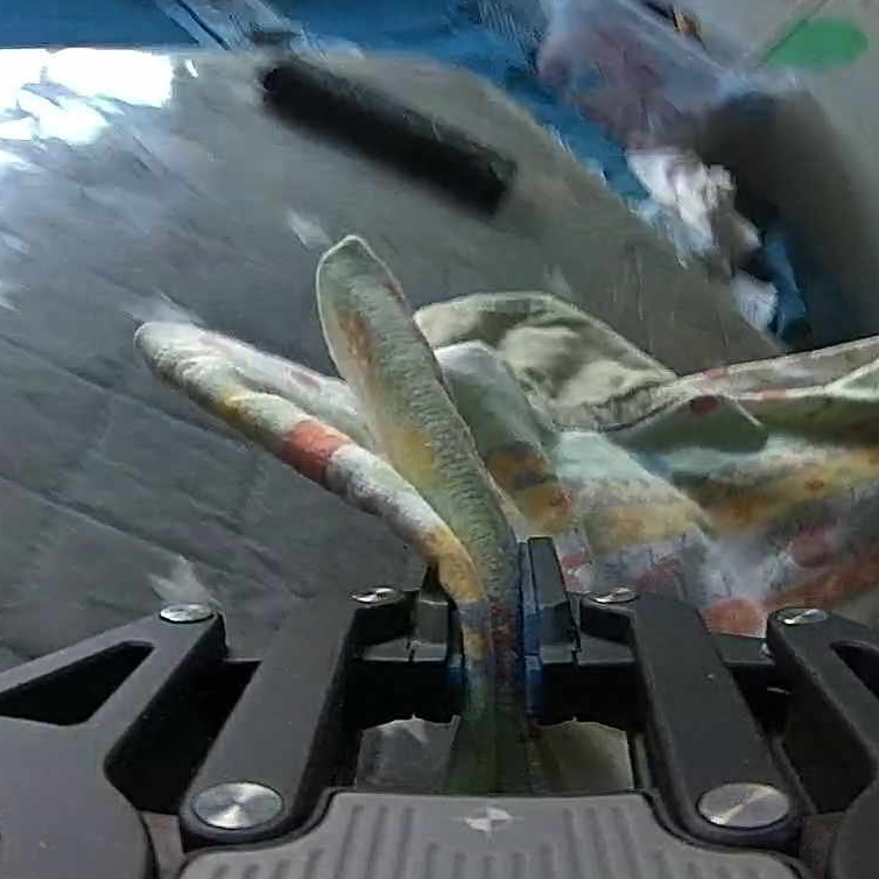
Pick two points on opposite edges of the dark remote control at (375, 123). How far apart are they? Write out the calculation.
True span ≈ 15.8 cm
Edges: (267, 70), (508, 189)
Apparent span = √((508 − 267)² + (189 − 70)²) = 269 px
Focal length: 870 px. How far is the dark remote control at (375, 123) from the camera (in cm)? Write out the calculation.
Depth = focal length × true span / apparent span = 870 × 15.8 / 269 = 51.1 cm
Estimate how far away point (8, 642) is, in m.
0.194
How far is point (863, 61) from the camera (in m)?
1.405
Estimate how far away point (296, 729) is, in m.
0.070
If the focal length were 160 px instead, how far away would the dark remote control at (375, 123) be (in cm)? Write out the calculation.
Depth = focal length × true span / apparent span = 160 × 15.8 / 269 = 9.4 cm
